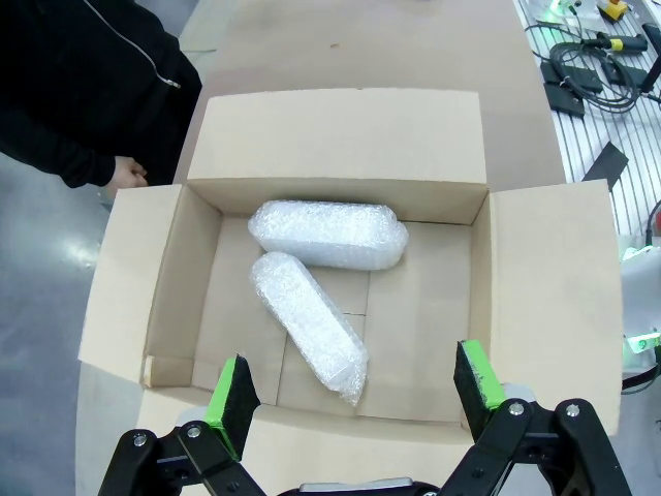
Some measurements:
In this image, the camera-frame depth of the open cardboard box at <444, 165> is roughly 36.9cm.
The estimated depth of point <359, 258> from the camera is 41.5cm.
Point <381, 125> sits 39.4cm from the camera.
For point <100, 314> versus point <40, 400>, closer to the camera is point <100, 314>.
